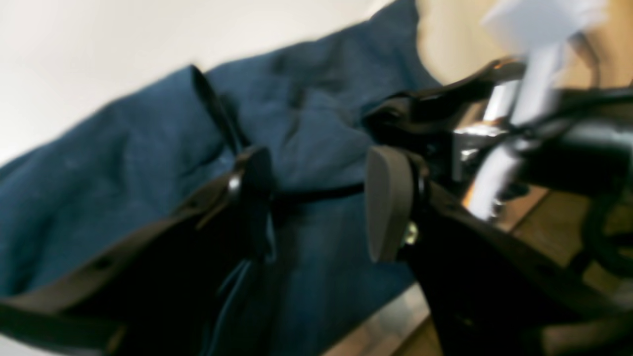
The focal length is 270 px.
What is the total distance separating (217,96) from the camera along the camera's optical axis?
0.173 metres

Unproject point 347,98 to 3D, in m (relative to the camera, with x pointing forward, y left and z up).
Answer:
(0.199, -0.019, 0.061)

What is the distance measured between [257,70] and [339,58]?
0.209 feet

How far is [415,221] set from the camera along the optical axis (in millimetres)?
86

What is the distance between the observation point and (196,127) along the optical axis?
163 millimetres

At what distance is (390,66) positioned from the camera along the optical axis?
0.212 metres

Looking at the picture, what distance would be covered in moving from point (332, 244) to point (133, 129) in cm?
13.8

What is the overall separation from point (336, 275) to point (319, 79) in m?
0.137

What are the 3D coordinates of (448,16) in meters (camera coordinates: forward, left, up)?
(0.239, -0.113, 0.148)

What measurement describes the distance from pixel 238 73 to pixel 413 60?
13.7 centimetres

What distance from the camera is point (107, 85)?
0.159 metres

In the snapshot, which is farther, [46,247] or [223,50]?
[223,50]

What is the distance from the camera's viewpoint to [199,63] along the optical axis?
0.176 meters

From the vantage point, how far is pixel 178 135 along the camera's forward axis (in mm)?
161

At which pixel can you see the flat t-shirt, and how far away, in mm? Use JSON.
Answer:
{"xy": [123, 173], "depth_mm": 153}

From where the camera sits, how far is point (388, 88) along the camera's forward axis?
20.8cm

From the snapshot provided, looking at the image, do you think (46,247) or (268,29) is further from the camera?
(268,29)
